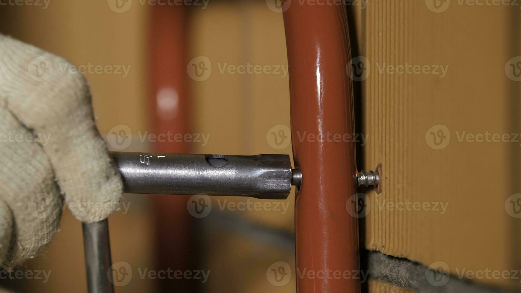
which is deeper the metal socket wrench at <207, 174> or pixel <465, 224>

Pixel <465, 224>

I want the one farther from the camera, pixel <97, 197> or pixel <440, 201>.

Pixel <440, 201>

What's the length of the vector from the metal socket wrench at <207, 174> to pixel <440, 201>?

~5.5 inches

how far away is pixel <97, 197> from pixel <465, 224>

~7.2 inches

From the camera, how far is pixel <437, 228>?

~10.9 inches

